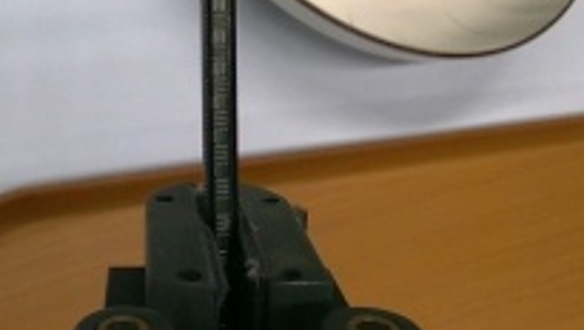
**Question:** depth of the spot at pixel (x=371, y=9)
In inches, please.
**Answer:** About 9.6 in.

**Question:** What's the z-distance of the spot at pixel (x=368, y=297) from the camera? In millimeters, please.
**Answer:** About 203 mm.

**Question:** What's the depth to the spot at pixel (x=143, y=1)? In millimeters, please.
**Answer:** About 201 mm.

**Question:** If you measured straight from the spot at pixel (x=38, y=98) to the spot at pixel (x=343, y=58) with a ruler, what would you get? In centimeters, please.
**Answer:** About 11.2 cm.

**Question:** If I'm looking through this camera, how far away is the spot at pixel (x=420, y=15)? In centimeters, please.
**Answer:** About 25.2 cm.

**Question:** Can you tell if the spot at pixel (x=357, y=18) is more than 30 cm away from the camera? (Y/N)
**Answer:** N.

